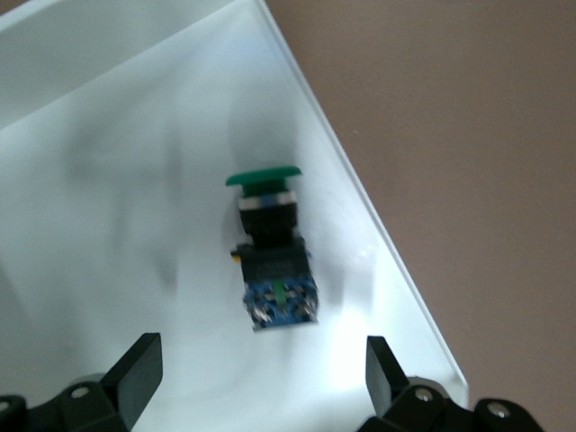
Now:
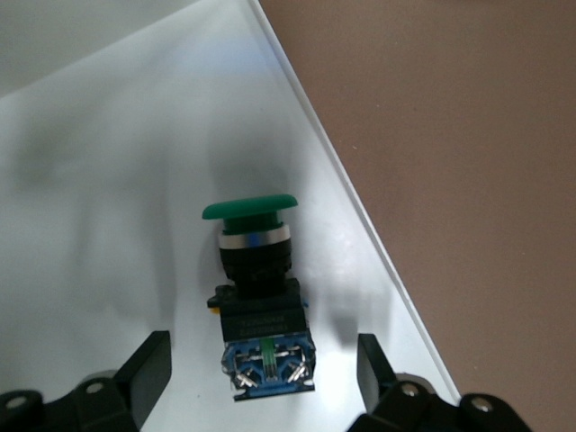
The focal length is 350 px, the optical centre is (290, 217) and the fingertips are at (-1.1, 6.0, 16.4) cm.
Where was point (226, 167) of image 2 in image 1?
[243, 146]
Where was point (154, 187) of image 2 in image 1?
[184, 165]
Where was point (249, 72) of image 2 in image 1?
[260, 68]
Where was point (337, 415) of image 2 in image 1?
[338, 353]
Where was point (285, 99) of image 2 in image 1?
[290, 89]
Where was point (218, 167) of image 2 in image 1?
[236, 146]
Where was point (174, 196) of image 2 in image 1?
[200, 172]
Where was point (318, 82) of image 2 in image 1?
[321, 74]
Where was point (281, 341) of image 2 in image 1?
[290, 282]
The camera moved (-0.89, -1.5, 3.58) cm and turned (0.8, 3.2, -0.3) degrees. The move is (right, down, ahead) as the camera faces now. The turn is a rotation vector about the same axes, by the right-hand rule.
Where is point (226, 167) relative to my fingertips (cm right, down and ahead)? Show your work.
Match in image 1: (243, 146)
Lens distortion: small
Without the rotation = (243, 146) rotated by (-0.8, -3.2, 0.3) degrees = (223, 150)
Parallax in y = 150 - 167 = -17 px
Pixels from centre = 150 - 217 = -67 px
Depth = (focal length * move down - pixels from centre * move ahead) / parallax = (350 * (-1.5) - (-67) * 3.58) / (-17) = (-525 - (-239.86)) / (-17) = -285.14 / (-17) = 16.8 cm
Right of the camera = (x - centre x) * depth / focal length = (226 - 290) * 16.8 / 350 = -3.1 cm
Down from the camera = (y - centre y) * depth / focal length = (167 - 217) * 16.8 / 350 = -2.4 cm
Offset = (right, down, depth) - fingertips = (-3.1, -2.4, 16.8) - (-1.1, 6.0, 16.4) = (-2.0, -8.4, 0.4) cm
Between the fingers? no
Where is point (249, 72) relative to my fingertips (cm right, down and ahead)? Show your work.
Match in image 1: (260, 68)
Lens distortion: small
Without the rotation = (260, 68) rotated by (-0.8, -3.2, 0.3) degrees = (241, 73)
Parallax in x = 241 - 249 = -8 px, too small to triangulate
Depth by eye ~ 17.4 cm
Right of the camera = (x - centre x) * depth / focal length = (249 - 290) * 17.4 / 350 = -2.0 cm
Down from the camera = (y - centre y) * depth / focal length = (72 - 217) * 17.4 / 350 = -7.2 cm
Offset = (right, down, depth) - fingertips = (-2.0, -7.2, 17.4) - (-1.1, 6.0, 16.4) = (-0.9, -13.2, 1.0) cm
Between the fingers? no
